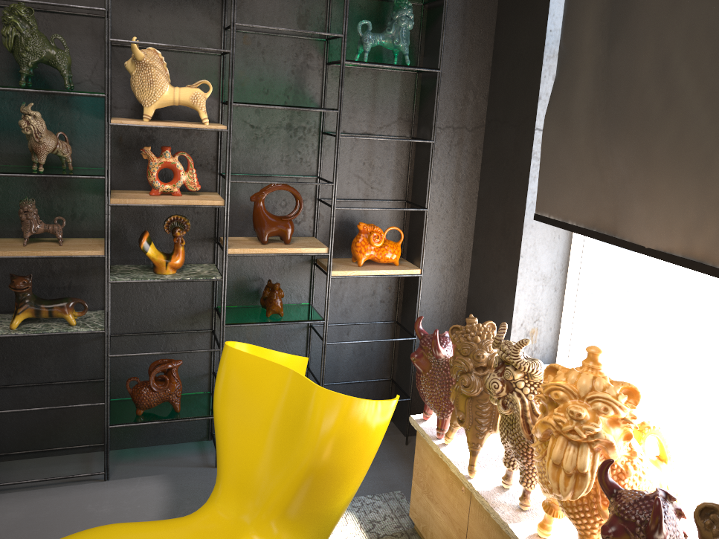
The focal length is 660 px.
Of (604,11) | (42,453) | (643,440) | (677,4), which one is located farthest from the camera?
(42,453)

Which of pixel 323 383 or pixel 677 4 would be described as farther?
pixel 323 383

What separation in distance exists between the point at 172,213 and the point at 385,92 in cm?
122

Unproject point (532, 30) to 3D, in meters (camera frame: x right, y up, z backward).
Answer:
(0.79, 1.09, -2.94)

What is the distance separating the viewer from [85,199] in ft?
9.71

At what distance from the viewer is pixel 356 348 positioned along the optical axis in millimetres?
3621

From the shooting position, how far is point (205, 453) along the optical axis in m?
3.34

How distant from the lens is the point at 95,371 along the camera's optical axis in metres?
3.17

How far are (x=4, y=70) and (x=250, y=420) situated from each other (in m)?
1.81

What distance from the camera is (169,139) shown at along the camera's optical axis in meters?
3.01

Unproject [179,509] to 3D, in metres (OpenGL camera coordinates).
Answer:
(-0.77, -1.03, -2.89)

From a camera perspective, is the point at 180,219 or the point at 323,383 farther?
the point at 323,383

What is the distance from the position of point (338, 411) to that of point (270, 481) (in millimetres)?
355

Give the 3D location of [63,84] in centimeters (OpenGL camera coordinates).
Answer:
(-129, 80, -280)

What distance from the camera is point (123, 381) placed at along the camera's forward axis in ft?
10.6

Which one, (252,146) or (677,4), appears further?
(252,146)

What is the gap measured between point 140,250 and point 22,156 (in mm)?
648

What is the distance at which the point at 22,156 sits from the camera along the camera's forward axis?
9.28 ft

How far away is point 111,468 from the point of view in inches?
124

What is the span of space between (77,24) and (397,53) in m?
1.46

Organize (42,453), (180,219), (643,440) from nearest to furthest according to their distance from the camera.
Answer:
(643,440), (180,219), (42,453)

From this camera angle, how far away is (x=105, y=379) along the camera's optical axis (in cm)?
293

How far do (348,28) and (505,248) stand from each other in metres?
1.32
